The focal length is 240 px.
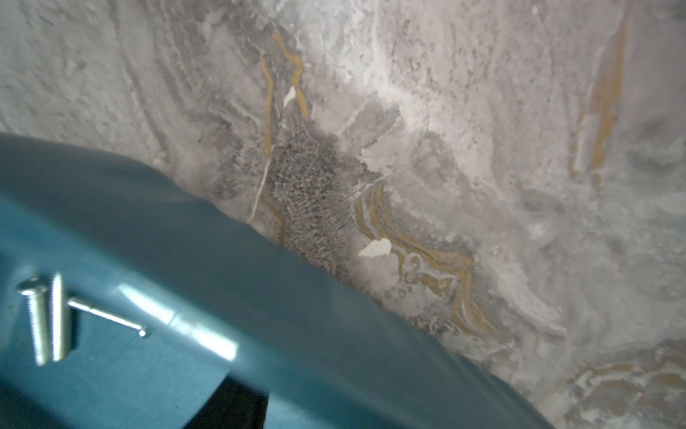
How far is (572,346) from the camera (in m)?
0.102

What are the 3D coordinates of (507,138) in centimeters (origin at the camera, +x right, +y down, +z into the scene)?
(6.6, -2.5, 8.9)

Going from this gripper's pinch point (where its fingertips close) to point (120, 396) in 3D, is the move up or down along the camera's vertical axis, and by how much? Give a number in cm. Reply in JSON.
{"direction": "down", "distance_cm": 1.9}

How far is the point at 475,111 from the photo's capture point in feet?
0.287

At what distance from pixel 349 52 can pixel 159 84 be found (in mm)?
69

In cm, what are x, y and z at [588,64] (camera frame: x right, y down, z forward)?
(9.2, -4.8, 8.5)

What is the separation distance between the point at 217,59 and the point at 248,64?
0.011m

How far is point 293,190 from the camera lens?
9.2 cm

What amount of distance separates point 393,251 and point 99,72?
0.124m

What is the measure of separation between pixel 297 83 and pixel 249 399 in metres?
0.092

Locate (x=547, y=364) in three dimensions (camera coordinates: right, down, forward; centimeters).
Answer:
(9.5, 6.2, 10.4)

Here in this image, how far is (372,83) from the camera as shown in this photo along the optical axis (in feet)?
0.282

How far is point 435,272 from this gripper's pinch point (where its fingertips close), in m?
0.050

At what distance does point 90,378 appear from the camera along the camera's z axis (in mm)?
95

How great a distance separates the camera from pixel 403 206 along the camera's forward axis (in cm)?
9.3

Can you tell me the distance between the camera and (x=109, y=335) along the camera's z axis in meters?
0.094

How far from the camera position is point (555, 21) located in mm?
83

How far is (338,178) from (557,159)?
83 millimetres

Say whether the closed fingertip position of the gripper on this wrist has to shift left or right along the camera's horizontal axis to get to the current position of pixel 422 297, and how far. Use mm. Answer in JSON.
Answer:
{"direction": "right", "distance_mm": 38}

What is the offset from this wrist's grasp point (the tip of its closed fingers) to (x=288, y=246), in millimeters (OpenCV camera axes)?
(-17, -38, 0)

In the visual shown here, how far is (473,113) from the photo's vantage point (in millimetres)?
87

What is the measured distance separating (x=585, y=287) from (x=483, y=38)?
0.330 ft
